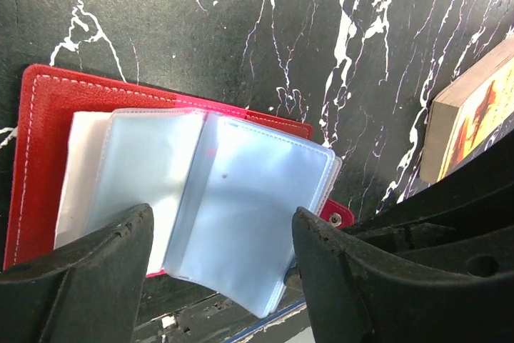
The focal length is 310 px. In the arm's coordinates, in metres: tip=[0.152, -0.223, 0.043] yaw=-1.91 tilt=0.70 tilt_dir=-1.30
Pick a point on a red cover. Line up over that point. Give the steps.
Red cover: pixel (62, 92)
Going straight down, the gripper lands at: (209, 201)
Gap right in the picture: about -0.054 m
Gap up in the picture: about 0.059 m
Picture right, in the arm's axes = (cos(yaw), sin(yaw)) = (cos(-1.91), sin(-1.91)) = (-0.333, -0.943)
Picture up, in the arm's axes = (-sin(yaw), cos(yaw)) = (0.943, -0.333)
Move = gap right * picture right + gap up * picture up = -0.054 * (-0.333, -0.943) + 0.059 * (0.943, -0.333) = (0.074, 0.031) m
Target = tip + move = (0.152, -0.223) + (0.074, 0.031) = (0.226, -0.192) m
Length of the move = sqrt(0.074^2 + 0.031^2) = 0.080 m
Lined up before the move (within 0.02 m)? 0.080 >= 0.02, so no
